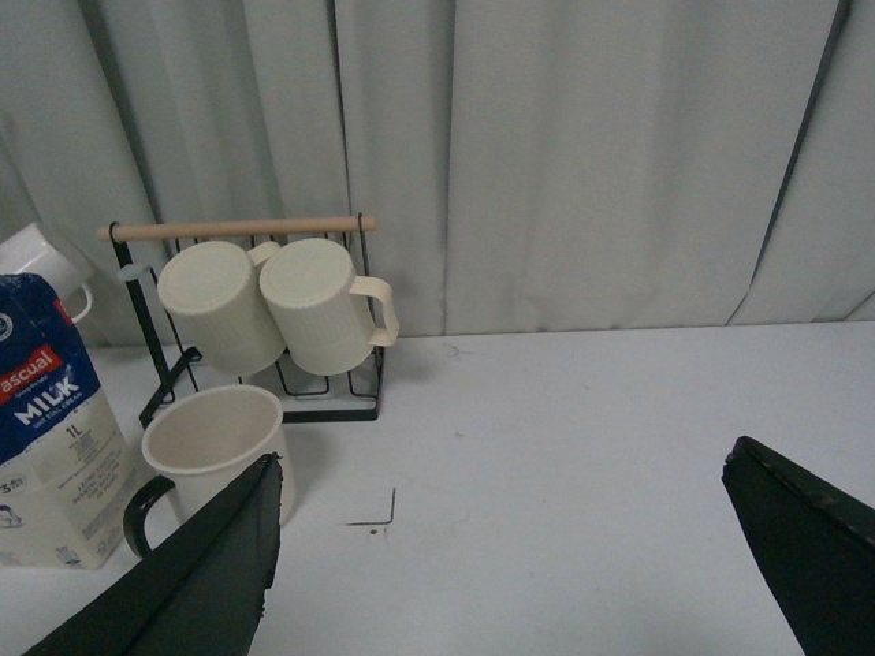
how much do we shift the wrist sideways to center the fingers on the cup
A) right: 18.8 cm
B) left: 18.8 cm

B

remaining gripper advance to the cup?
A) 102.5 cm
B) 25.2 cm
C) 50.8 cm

B

